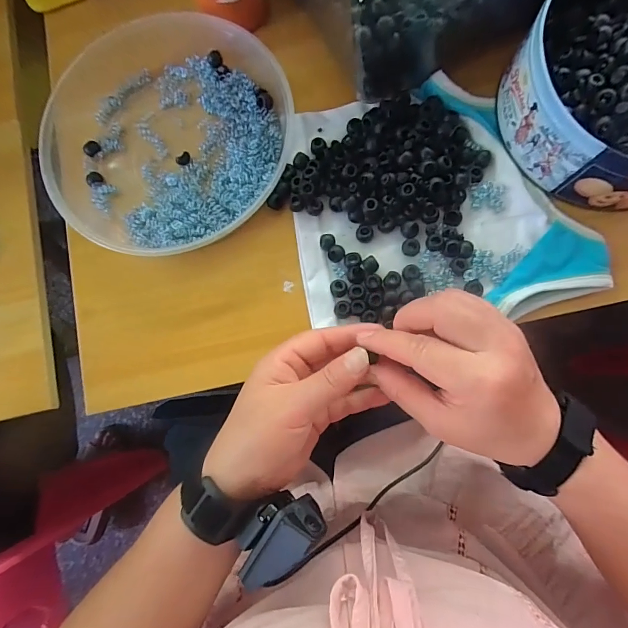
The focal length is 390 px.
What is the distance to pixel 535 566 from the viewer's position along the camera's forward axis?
1.067 ft

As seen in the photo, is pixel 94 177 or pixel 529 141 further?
pixel 94 177

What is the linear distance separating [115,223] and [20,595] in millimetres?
474

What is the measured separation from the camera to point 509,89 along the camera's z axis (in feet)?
1.086

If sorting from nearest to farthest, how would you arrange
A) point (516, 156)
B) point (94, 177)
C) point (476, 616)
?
point (476, 616) → point (516, 156) → point (94, 177)

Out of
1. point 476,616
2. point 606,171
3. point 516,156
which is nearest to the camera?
point 476,616

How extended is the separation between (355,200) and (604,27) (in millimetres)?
233

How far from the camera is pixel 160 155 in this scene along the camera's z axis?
37.7cm

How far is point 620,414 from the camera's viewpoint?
2.557 feet

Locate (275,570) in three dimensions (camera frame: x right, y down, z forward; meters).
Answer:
(-0.025, 0.166, 0.249)

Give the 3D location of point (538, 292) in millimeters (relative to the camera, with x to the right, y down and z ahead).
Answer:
(187, -18, 320)

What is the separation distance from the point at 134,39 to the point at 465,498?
52.9cm

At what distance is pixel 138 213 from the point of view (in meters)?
0.363

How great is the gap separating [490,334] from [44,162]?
0.397m

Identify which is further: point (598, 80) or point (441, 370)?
point (598, 80)

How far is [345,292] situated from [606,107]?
0.246 metres

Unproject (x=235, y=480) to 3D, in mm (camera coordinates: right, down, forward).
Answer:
(-50, 105, 244)

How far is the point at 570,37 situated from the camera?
319mm

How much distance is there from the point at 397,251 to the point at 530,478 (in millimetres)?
201

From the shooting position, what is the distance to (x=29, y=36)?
0.414 m

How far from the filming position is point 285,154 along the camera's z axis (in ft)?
1.108

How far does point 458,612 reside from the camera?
0.215m

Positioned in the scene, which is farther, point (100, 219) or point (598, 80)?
point (100, 219)
